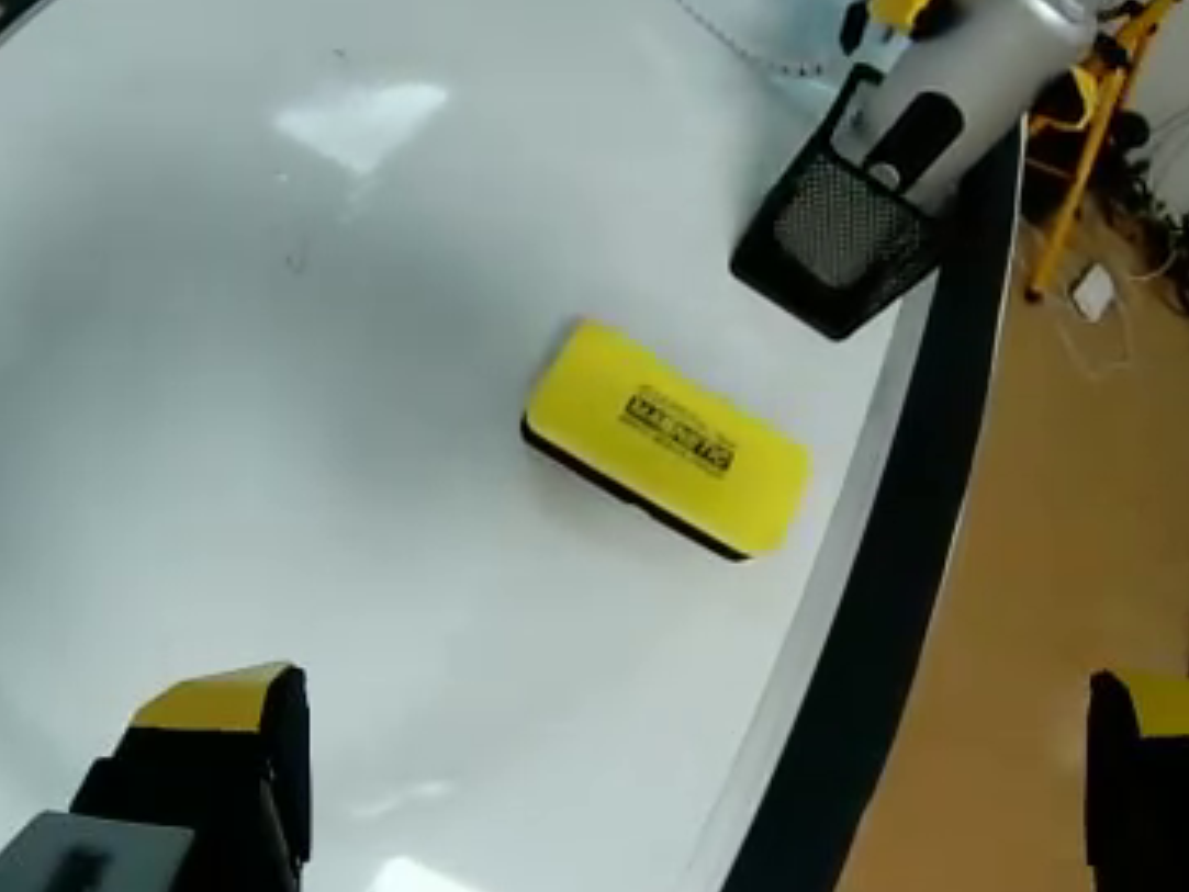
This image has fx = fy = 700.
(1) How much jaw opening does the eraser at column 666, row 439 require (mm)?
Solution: 54 mm or so.
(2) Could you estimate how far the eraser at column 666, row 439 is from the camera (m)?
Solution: It's 0.264 m away.
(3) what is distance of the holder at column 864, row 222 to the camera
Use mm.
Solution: 276 mm or so.
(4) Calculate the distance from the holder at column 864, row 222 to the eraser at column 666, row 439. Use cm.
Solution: About 12.0 cm apart.
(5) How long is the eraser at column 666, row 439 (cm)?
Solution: My estimate is 11.4 cm.
